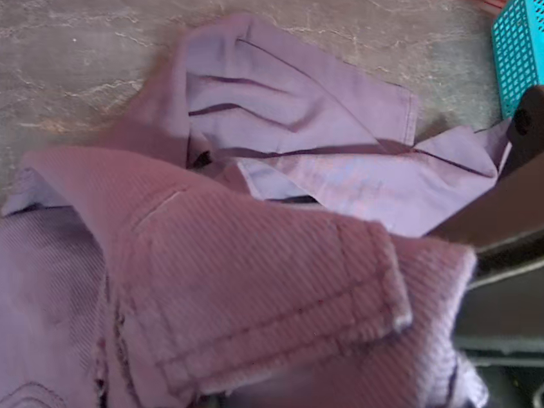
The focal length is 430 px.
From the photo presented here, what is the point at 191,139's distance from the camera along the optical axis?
447mm

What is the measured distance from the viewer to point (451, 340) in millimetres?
86

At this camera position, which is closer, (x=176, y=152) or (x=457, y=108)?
(x=176, y=152)

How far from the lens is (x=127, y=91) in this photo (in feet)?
1.46

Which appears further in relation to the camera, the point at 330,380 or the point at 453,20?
the point at 453,20

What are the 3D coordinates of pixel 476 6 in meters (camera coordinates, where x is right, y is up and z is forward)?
(0.330, 0.297, 0.636)

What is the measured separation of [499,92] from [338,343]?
2.131 ft

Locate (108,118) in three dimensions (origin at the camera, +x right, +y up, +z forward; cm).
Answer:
(-15.3, 7.9, 43.3)

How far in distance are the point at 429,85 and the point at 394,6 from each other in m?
0.12

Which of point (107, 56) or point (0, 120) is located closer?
point (0, 120)

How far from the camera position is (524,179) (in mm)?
99

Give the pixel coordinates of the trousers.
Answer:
[250, 278]

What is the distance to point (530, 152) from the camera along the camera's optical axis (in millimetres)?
121

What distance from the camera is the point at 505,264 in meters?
0.09

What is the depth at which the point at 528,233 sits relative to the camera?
0.298 ft

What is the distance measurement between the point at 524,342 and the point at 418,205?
45.8 cm

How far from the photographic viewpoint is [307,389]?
8.6 centimetres

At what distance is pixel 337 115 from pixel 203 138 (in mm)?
162
